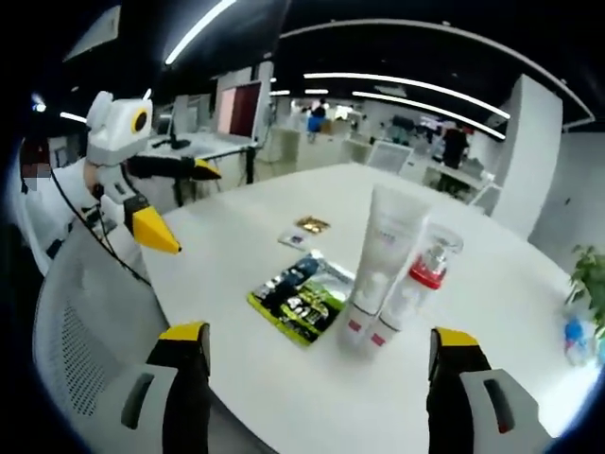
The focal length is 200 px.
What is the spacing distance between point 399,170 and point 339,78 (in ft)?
12.485

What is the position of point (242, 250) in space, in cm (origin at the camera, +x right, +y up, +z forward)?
(-14.0, -2.8, 36.8)

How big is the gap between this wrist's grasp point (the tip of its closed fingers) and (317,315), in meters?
0.146

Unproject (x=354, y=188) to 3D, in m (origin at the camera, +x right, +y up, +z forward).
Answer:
(0.152, 0.179, 0.738)

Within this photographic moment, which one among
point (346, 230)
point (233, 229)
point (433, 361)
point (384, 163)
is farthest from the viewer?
point (384, 163)

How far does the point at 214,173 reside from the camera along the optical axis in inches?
9.56

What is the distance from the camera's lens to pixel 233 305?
262mm

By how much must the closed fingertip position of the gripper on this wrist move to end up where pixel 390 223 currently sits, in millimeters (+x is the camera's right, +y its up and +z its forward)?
(61, 67, 54)

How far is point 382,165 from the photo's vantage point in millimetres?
1781

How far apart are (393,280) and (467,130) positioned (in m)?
5.134

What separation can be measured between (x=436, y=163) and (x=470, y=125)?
7.999 feet

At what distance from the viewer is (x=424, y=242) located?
0.578ft

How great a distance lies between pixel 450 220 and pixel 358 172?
516mm

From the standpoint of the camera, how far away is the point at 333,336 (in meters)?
0.241

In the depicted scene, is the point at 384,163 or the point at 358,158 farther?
the point at 358,158

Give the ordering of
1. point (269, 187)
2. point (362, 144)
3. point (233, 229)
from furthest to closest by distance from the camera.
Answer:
1. point (362, 144)
2. point (269, 187)
3. point (233, 229)

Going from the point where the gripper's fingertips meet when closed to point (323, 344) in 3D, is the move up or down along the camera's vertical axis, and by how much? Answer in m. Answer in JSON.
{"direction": "down", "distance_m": 0.084}

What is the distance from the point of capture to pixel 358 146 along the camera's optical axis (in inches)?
97.43

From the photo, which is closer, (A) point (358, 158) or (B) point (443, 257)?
(B) point (443, 257)

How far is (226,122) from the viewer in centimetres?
70.4

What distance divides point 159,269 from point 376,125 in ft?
16.603

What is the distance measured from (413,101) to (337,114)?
1965mm

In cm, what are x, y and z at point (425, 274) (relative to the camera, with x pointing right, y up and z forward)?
(10.5, -3.7, 16.7)

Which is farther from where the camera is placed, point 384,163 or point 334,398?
point 384,163

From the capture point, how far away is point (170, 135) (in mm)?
944

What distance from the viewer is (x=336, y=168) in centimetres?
94.8

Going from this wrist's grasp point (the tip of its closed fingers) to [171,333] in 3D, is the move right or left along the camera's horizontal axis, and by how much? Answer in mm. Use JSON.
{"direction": "left", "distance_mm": 85}
